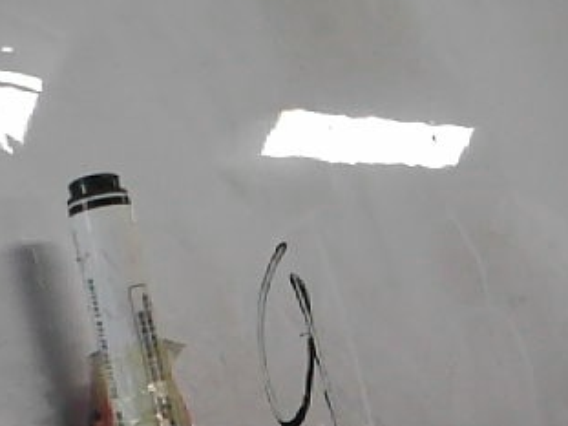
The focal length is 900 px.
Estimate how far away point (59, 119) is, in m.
0.252
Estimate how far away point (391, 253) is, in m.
0.342
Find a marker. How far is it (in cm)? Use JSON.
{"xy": [137, 394], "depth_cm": 21.3}
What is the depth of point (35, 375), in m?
0.223
